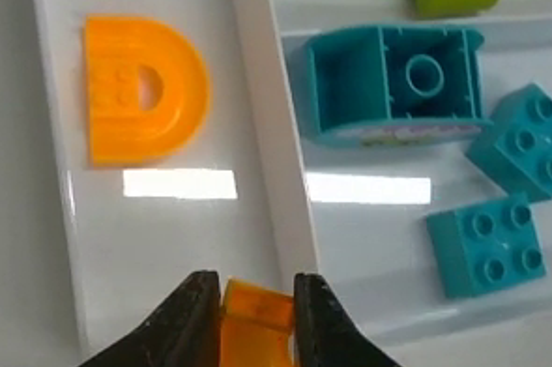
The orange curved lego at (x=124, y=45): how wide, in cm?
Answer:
3.9 cm
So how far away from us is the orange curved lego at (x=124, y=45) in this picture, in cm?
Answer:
23.6 cm
